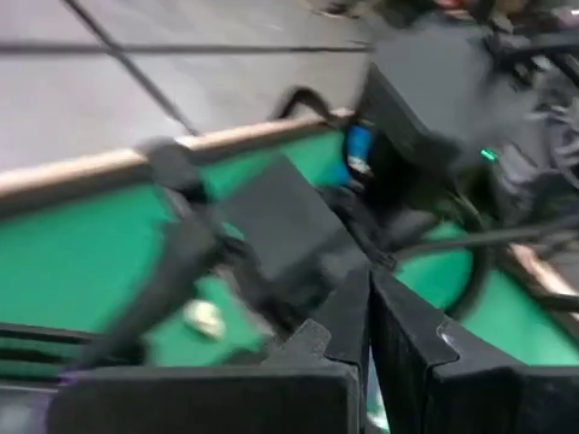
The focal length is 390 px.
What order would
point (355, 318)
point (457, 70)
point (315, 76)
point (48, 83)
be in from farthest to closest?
point (315, 76) > point (48, 83) > point (457, 70) > point (355, 318)

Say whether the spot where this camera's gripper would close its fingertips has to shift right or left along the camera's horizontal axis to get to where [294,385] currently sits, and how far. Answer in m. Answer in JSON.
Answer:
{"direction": "left", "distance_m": 0.022}

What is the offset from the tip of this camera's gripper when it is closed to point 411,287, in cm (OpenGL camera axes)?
(15.4, -8.1, -43.8)

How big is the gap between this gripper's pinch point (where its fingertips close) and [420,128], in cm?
7.9

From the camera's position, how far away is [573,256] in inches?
105.66

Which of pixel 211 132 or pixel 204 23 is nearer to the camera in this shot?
pixel 211 132

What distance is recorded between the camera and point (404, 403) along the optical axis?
0.227ft

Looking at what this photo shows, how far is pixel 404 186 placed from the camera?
0.615 ft

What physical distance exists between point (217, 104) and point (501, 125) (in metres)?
2.007

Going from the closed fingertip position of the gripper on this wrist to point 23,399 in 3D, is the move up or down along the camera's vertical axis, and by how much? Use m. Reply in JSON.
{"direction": "down", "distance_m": 0.100}

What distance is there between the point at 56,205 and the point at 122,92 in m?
1.565

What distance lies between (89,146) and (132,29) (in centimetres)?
94.7

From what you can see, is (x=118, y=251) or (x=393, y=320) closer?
(x=393, y=320)

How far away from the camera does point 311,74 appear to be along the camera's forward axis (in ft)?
9.307

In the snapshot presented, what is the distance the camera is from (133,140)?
1.601 m

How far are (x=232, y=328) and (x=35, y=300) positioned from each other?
0.516ft

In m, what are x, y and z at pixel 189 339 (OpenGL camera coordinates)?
(-0.086, -0.108, -0.353)

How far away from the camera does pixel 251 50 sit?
8.612ft

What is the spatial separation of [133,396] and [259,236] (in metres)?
0.126

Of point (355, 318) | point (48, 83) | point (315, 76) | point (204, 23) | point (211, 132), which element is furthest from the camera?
point (315, 76)

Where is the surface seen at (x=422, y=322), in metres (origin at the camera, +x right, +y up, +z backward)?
(0.025, -0.020, -0.071)

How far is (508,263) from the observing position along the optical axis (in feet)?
2.343

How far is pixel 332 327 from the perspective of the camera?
0.233 ft

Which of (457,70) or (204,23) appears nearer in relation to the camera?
(457,70)

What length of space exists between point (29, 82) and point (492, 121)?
5.856 ft

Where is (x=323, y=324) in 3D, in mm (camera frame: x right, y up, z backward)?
(7, -20, -72)

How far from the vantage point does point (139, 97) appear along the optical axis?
5.855 ft
